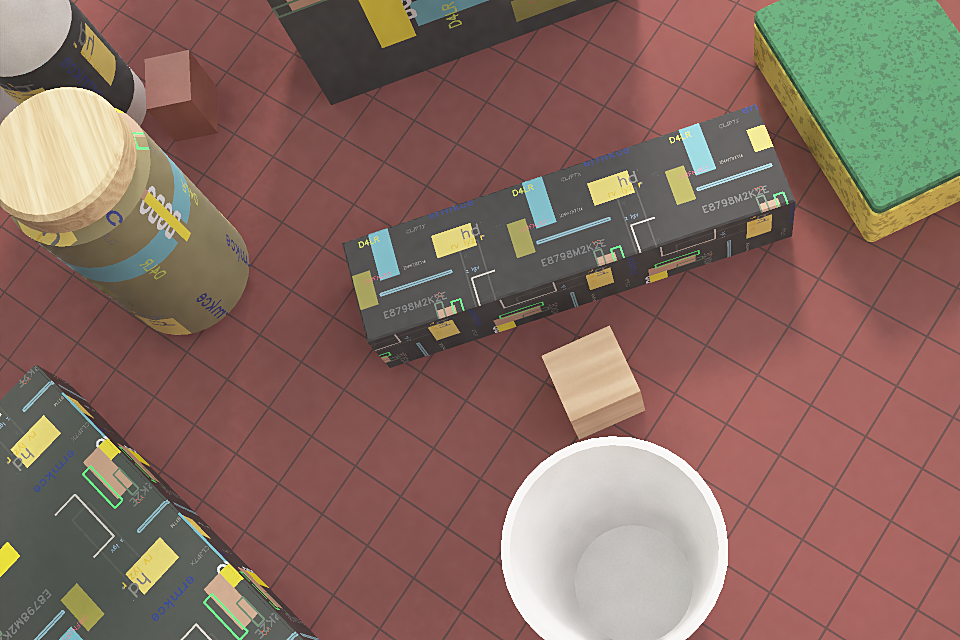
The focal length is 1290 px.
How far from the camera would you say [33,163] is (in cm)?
47.9

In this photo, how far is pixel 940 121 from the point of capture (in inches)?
20.50

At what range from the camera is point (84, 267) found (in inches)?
20.09

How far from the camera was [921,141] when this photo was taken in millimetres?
519

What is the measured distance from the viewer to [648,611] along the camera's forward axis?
51.2 cm

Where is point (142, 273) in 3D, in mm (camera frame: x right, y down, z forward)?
(-137, -19, 522)

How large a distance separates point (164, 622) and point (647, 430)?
0.698 ft

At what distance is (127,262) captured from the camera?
0.51m

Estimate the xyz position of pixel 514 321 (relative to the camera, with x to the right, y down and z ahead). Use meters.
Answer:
(0.015, 0.001, 0.559)

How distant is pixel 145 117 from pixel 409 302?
0.19m

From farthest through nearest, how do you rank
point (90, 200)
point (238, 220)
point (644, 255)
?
point (238, 220) → point (644, 255) → point (90, 200)

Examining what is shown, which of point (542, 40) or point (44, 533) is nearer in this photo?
point (44, 533)

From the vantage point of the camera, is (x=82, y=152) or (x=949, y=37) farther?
(x=949, y=37)

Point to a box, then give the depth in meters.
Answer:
(571, 237), 0.533 meters

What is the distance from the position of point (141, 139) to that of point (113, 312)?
135 millimetres

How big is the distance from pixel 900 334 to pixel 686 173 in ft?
0.36

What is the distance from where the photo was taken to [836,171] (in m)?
0.54

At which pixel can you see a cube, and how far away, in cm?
(594, 382), 51.9 cm

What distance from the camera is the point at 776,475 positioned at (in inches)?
20.64
